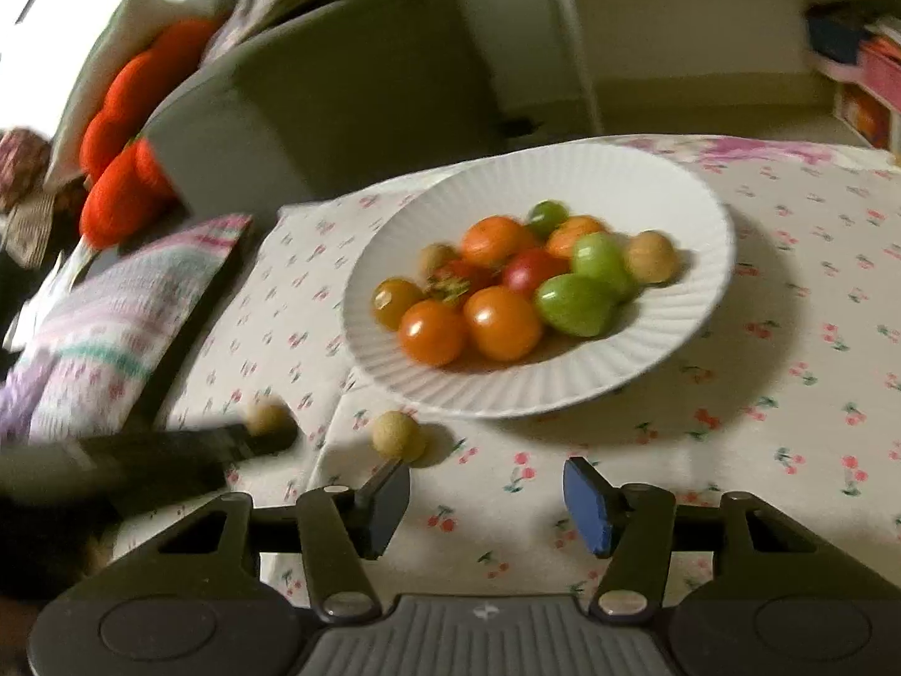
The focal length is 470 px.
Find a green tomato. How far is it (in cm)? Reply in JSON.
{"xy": [576, 305], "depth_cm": 19.5}
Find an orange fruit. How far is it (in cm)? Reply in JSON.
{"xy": [493, 240], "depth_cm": 24.3}
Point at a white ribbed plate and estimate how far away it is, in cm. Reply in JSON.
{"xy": [638, 192], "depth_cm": 25.0}
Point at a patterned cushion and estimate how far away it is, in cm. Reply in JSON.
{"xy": [110, 333], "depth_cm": 32.1}
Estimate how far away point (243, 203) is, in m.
0.433
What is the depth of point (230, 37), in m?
0.460
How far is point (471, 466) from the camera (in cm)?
21.1
